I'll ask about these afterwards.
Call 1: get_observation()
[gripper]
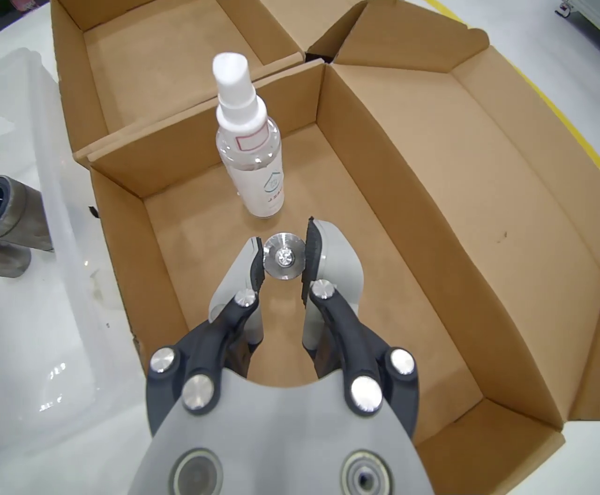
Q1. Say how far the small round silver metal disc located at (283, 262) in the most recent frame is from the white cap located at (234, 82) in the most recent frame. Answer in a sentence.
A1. The distance of the small round silver metal disc located at (283, 262) in the most recent frame from the white cap located at (234, 82) in the most recent frame is about 9.1 cm.

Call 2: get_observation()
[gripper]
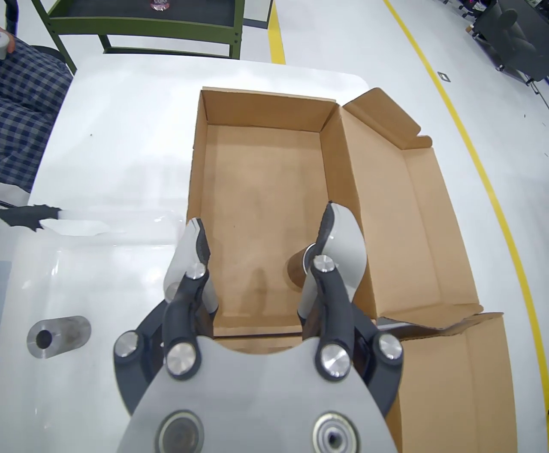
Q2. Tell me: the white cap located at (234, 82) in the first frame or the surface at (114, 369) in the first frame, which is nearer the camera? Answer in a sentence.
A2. Between the white cap located at (234, 82) in the first frame and the surface at (114, 369) in the first frame, the one closer to the camera is the white cap located at (234, 82) in the first frame.

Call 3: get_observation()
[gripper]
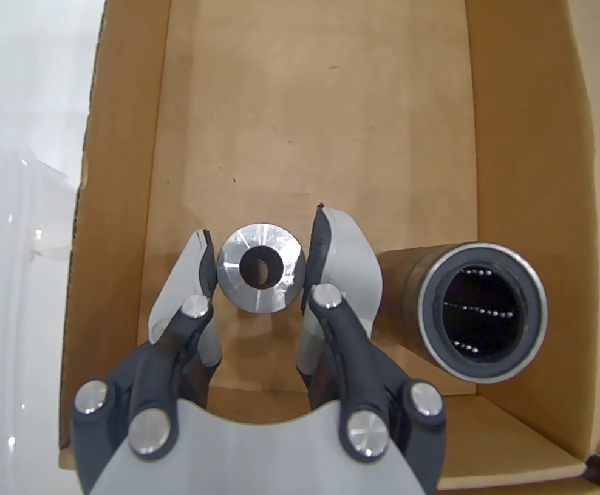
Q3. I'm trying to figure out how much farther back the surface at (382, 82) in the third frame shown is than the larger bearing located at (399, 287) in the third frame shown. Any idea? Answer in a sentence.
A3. Depth-wise, the surface at (382, 82) in the third frame shown exceeds the larger bearing located at (399, 287) in the third frame shown by 5.9 cm.

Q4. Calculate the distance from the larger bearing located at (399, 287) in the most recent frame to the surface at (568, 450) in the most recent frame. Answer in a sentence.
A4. Going straight from the larger bearing located at (399, 287) in the most recent frame to the surface at (568, 450) in the most recent frame covers 10.6 cm.

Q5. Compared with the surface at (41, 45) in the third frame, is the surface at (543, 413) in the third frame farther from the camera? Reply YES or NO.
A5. NO

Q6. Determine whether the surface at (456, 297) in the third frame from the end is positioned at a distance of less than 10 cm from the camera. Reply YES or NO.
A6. NO

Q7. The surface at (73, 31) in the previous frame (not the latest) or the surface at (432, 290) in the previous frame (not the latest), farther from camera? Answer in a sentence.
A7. Ranking the surface at (73, 31) in the previous frame (not the latest) and the surface at (432, 290) in the previous frame (not the latest) by depth, the farther comes out as the surface at (73, 31) in the previous frame (not the latest).

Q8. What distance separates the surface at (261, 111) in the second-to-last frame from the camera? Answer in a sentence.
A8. The distance between the lens and the surface at (261, 111) in the second-to-last frame is 33.5 cm.

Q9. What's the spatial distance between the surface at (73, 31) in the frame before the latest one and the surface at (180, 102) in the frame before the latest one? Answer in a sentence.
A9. The 3D distance between the surface at (73, 31) in the frame before the latest one and the surface at (180, 102) in the frame before the latest one comes to 70.0 cm.

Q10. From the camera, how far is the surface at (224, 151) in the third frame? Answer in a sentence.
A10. Looking through the camera, the surface at (224, 151) in the third frame is about 17.3 cm away.

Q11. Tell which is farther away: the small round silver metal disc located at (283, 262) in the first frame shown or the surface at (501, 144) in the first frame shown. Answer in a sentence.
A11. Between the surface at (501, 144) in the first frame shown and the small round silver metal disc located at (283, 262) in the first frame shown, the one that lies farther from the camera is the surface at (501, 144) in the first frame shown.

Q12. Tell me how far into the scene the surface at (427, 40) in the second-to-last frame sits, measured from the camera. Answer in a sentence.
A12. Seen from the camera, the surface at (427, 40) in the second-to-last frame lies at a depth of 194.5 cm.

